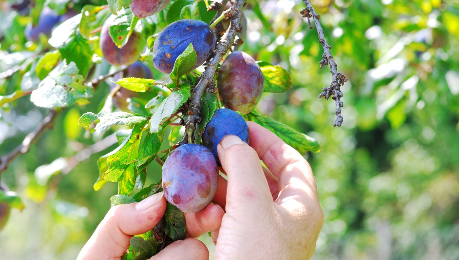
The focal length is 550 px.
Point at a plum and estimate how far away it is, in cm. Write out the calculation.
Location: (190, 177)
Opposite edges: (187, 212), (192, 144)
Size in pixels = sqrt((192 - 187)^2 + (212 - 144)^2) = 68 px
True size ≈ 3.8 cm
Depth = focal length * true size / size in pixels = 550 * 3.8 / 68 = 30.7 cm
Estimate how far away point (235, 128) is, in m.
0.329
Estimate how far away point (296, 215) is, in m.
0.317
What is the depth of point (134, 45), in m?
0.435
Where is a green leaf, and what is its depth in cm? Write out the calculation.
Location: (286, 133)
Opposite edges: (247, 114), (318, 151)
Size in pixels = sqrt((318 - 247)^2 + (151 - 114)^2) = 80 px
True size ≈ 5.7 cm
Depth = focal length * true size / size in pixels = 550 * 5.7 / 80 = 39.2 cm
